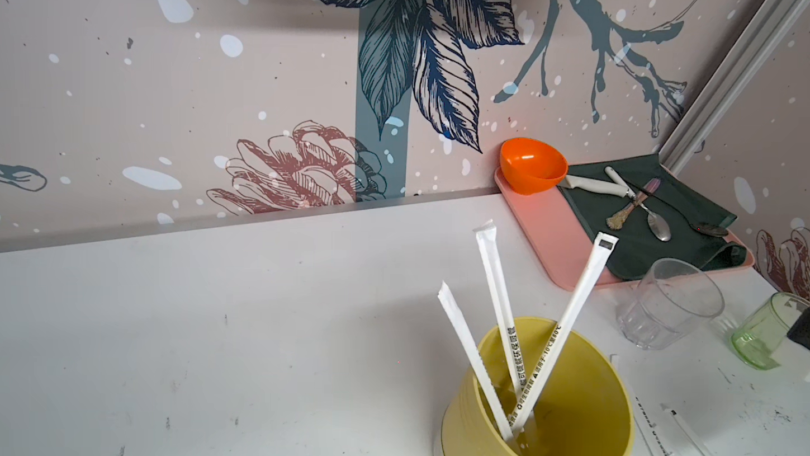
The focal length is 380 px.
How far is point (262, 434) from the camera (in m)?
0.371
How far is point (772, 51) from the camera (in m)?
0.615
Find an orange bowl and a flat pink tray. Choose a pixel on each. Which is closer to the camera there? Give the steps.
Orange bowl: at (533, 163), depth ≈ 66.4 cm
Flat pink tray: at (541, 236), depth ≈ 60.0 cm
Compare the depths: 60.0 < 66.4
Closer to the camera: flat pink tray
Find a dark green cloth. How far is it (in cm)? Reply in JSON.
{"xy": [681, 206], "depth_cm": 68.5}
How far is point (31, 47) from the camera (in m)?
0.378
